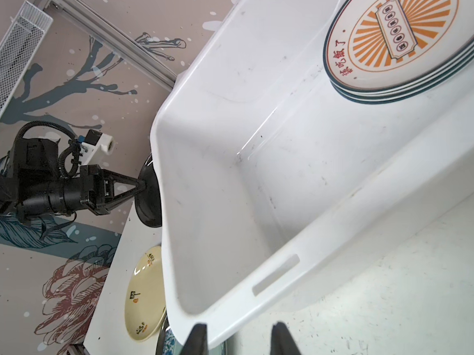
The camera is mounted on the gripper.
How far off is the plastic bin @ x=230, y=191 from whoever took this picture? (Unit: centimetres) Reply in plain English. Estimated at 41.0cm.
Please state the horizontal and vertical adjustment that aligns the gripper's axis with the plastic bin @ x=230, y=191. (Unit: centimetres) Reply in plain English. You'd move 0.9cm left and 11.4cm down.
